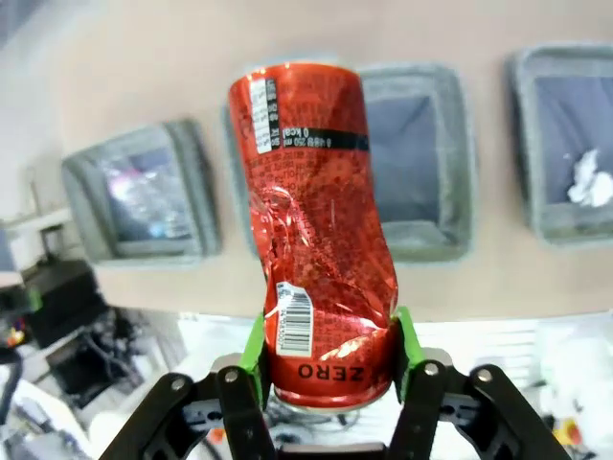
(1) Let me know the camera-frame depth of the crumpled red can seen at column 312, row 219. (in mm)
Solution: 108 mm.
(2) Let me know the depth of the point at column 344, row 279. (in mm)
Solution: 112 mm.
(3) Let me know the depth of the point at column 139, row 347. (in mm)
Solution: 2104 mm.
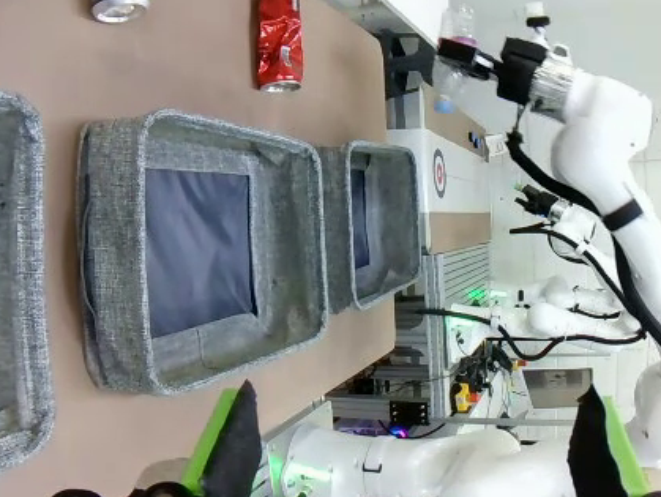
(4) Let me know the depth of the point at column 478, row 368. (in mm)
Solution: 2157 mm.
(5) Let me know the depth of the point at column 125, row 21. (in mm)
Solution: 481 mm.
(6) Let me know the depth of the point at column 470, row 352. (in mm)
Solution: 2079 mm.
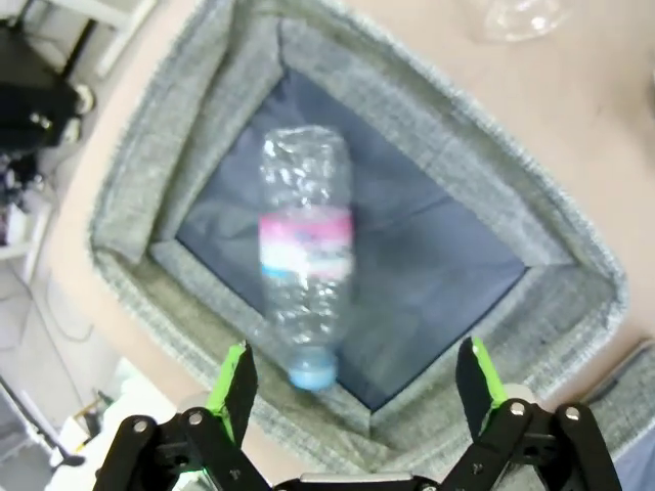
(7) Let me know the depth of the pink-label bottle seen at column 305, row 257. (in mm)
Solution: 207 mm.
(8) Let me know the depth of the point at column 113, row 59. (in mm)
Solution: 1176 mm.
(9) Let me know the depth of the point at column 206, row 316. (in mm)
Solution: 276 mm.
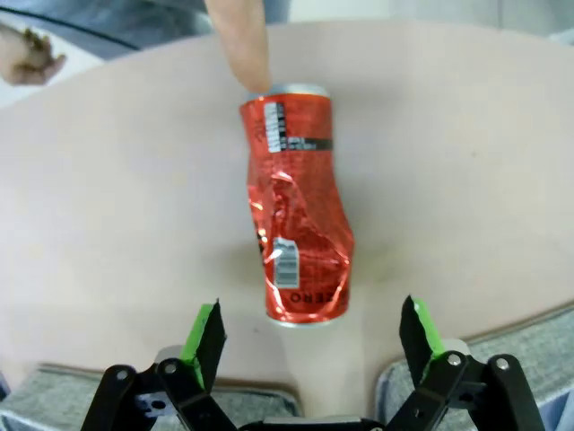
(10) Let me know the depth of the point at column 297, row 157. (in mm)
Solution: 152 mm.
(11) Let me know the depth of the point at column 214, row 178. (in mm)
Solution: 207 mm.
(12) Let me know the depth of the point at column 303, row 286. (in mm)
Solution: 170 mm.
